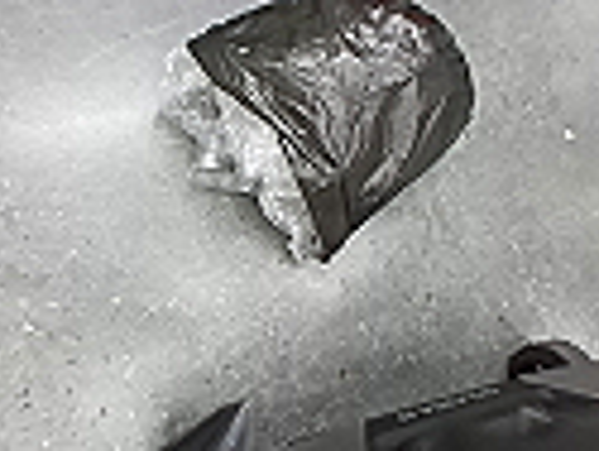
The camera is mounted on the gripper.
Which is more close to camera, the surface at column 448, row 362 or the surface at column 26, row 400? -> The surface at column 26, row 400.
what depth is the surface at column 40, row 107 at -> Around 0.577 m.
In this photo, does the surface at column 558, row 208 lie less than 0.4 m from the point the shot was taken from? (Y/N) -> N.
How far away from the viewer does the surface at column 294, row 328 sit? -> Around 0.652 m.
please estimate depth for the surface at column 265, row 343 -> Around 0.635 m.
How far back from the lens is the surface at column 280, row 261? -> Around 0.656 m.
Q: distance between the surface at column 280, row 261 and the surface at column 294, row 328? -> Around 0.103 m.
